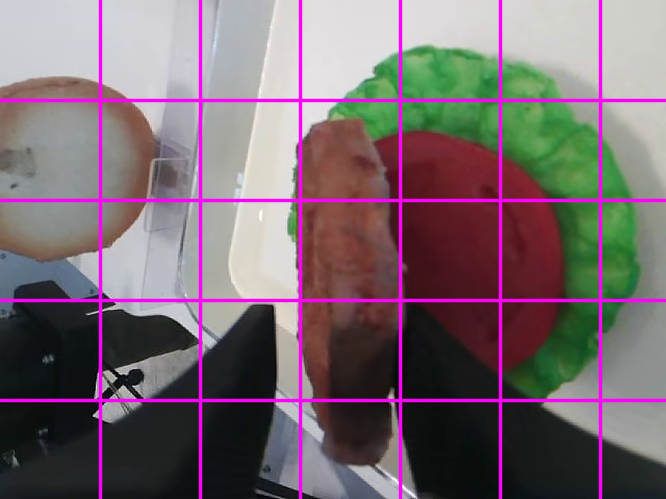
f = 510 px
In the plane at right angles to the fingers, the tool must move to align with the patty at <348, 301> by 0.3 centimeters right and 1.7 centimeters up.
